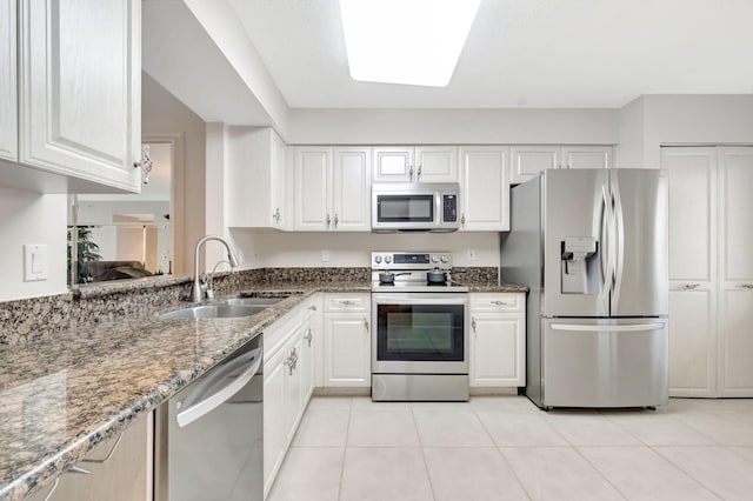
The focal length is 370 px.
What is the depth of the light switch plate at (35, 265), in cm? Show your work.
Edges: (34, 244), (35, 281)
Physical size ~ 11.9 cm
Size in pixels = sqrt((35 - 34)**2 + (281 - 244)**2) = 37 px
Depth = focal length * physical size / size in pixels = 370 * 11.9 / 37 = 119.0 cm
